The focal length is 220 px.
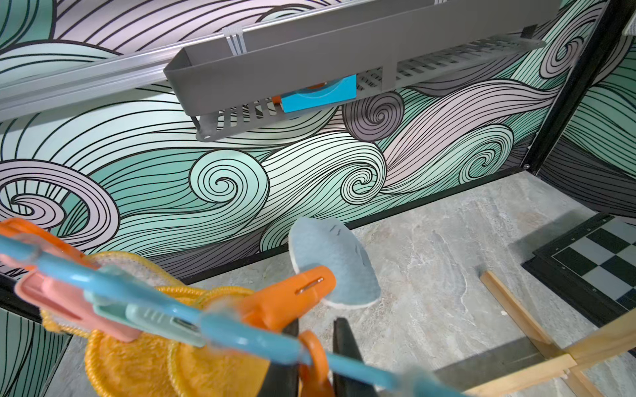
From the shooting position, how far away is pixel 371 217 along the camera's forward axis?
563 mm

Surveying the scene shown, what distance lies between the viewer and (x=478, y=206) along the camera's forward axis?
0.528 metres

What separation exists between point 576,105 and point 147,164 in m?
0.884

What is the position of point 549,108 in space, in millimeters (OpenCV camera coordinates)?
(565, -211, 532)

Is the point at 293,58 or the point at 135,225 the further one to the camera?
the point at 135,225

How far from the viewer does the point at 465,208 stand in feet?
1.742

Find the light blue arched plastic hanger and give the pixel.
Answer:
(240,337)

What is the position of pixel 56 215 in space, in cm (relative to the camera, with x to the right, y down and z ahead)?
(-43.1, 2.1, 37.1)

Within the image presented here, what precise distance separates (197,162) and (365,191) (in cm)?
36.4

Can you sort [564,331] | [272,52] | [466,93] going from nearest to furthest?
1. [272,52]
2. [564,331]
3. [466,93]

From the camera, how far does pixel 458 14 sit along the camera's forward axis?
0.665 feet

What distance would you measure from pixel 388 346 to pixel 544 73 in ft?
2.005

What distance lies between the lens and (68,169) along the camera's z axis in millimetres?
335

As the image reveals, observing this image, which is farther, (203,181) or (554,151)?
(554,151)

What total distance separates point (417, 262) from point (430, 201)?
193 millimetres

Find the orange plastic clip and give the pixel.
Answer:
(292, 294)

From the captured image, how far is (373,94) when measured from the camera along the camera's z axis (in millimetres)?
227

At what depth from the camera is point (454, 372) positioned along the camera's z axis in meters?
0.327

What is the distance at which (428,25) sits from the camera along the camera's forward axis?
201 millimetres
